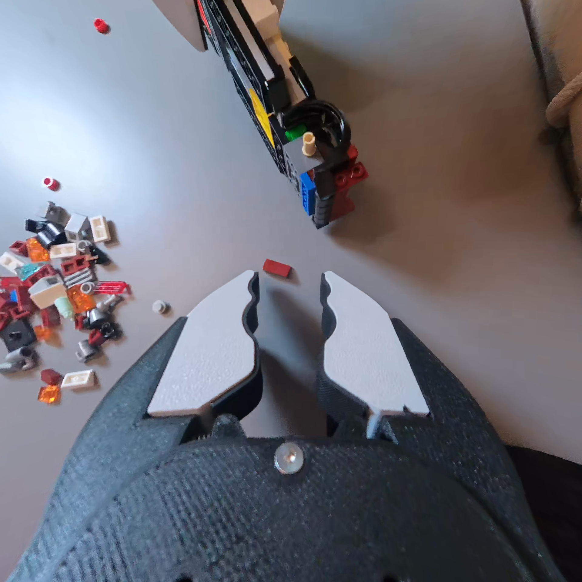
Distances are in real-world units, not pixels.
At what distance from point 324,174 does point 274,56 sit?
0.053m

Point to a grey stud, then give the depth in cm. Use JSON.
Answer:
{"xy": [160, 306], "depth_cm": 14.9}

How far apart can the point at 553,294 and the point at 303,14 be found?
0.808ft

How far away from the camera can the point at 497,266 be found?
149 mm

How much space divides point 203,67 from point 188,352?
0.651 feet

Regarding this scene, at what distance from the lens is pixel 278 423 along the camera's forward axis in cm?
14.5

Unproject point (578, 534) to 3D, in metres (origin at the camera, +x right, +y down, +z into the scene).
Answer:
(0.137, 0.116, 0.116)

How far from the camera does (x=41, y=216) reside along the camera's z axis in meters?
0.153

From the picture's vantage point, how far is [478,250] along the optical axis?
0.494 feet

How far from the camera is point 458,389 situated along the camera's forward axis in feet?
0.224

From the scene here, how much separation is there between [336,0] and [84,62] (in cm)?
18.2

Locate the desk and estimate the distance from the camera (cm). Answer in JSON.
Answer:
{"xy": [440, 283], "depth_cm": 14.9}

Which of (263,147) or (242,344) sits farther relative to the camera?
(263,147)

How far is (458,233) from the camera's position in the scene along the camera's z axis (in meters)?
0.152

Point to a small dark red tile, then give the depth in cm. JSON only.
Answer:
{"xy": [276, 268], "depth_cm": 15.0}

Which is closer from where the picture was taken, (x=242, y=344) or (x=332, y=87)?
(x=242, y=344)

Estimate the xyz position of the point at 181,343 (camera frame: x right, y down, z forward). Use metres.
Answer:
(-0.037, 0.017, 0.081)

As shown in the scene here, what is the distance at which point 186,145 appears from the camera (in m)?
0.164

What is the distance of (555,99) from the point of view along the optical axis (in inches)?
5.15
